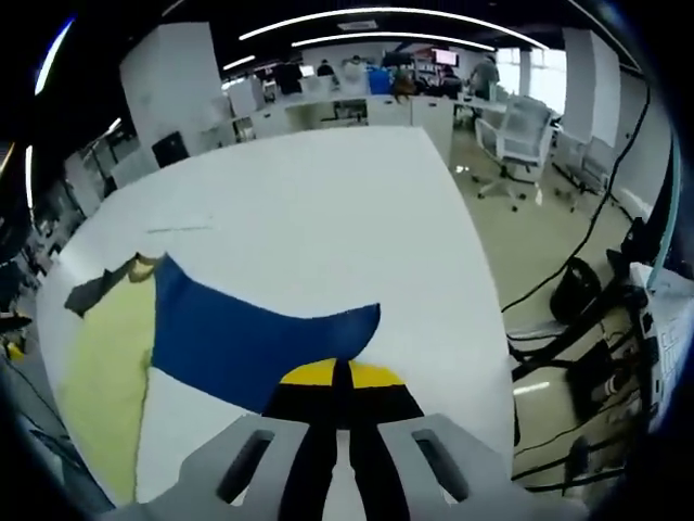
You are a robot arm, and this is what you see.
Tell me if pixel column 334, row 231 is nearer to the camera than 20 inches. Answer yes or no.

yes

How far is pixel column 397, row 290 located from pixel column 418, row 96?

I'd say 82 inches.

Looking at this photo, what's the depth of pixel column 468, row 226?

Approximately 12 inches.

From where this photo was taken, how far away is pixel column 272, row 192?

Pixel column 272, row 192 sits about 18 inches away.

How far is pixel column 397, row 290 from me, looking through this camera?

Around 10 inches.

does pixel column 418, row 96 exceed 30 inches in distance from the camera
Answer yes or no.

yes

Please determine how far apart pixel column 484, row 197 and pixel column 334, row 231 are.

Best guess: 73 inches.

Who's farther from the camera here, pixel column 484, row 197 or pixel column 299, row 113?

Pixel column 299, row 113 is further away.

